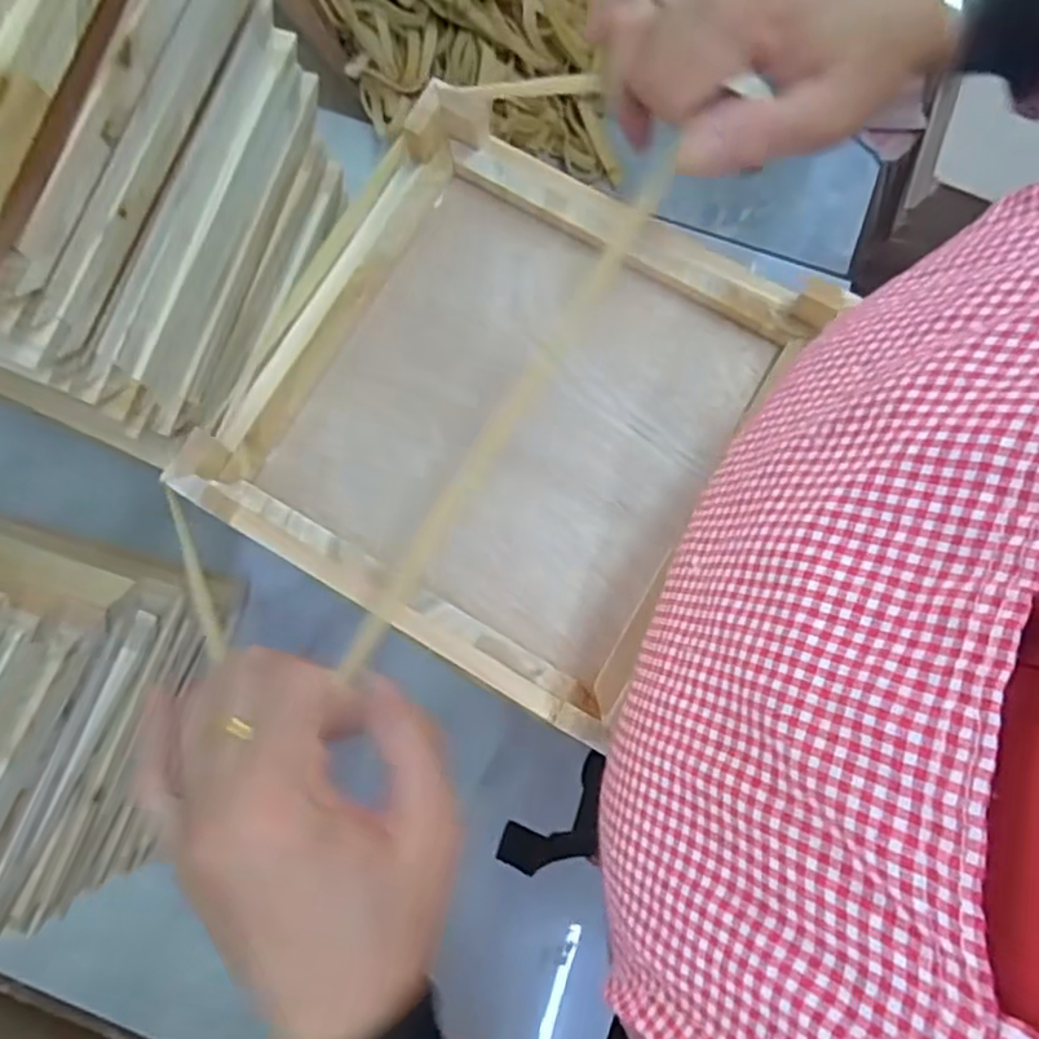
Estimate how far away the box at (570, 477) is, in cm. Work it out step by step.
Opposite edges: (593, 83), (294, 566)
Real size: about 23.1 cm
Size in the image = sqrt((593 - 294)^2 + (566 - 83)^2) = 568 px
Focal length: about 770 px
Distance from the camera = focal length * real size / size in the image = 770 * 23.1 / 568 = 31.3 cm
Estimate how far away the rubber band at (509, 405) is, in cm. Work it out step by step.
Opposite edges: (598, 81), (204, 644)
Real size: about 27.9 cm
Size in the image = sqrt((598 - 204)^2 + (644 - 81)^2) = 687 px
Distance from the camera = focal length * real size / size in the image = 770 * 27.9 / 687 = 31.3 cm
